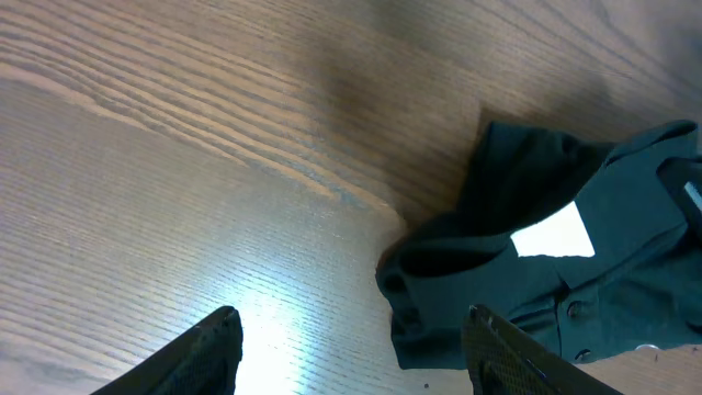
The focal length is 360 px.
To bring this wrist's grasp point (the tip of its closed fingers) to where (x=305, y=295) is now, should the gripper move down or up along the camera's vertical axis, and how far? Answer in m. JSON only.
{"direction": "down", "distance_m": 0.045}

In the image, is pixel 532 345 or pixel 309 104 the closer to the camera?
pixel 532 345

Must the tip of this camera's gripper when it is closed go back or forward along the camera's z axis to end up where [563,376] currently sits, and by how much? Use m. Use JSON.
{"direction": "back", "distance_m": 0.036}

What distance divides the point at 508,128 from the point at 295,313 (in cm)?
23.3

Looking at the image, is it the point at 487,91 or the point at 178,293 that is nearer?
the point at 178,293

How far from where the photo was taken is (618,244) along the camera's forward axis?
0.225 m

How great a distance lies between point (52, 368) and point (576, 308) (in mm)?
386

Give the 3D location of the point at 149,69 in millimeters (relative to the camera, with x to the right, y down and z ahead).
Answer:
(-161, -101, 279)

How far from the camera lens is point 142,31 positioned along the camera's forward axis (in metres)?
0.278

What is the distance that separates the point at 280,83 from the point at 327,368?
0.234 meters

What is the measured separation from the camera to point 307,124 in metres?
0.290

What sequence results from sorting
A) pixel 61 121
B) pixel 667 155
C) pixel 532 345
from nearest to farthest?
pixel 532 345 < pixel 667 155 < pixel 61 121

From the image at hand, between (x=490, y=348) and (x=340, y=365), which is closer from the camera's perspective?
(x=490, y=348)

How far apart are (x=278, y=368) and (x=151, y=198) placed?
168mm

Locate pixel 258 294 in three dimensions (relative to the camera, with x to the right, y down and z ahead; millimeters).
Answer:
(-76, 77, 284)

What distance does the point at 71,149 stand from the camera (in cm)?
27.2

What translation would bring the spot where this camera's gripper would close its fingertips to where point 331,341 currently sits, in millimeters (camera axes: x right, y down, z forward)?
(-17, 83, 194)

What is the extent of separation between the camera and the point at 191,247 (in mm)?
279

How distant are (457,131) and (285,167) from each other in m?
0.147

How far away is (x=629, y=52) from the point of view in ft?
1.047

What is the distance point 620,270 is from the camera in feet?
0.762

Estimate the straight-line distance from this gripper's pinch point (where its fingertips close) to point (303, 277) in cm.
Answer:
19.9

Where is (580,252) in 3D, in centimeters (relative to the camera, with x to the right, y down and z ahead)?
(14.7, 3.6, 22.9)

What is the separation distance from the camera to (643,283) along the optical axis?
0.240 meters

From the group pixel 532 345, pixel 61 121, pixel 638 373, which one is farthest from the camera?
pixel 638 373

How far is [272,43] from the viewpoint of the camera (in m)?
0.288

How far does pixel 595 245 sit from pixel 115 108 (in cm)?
35.8
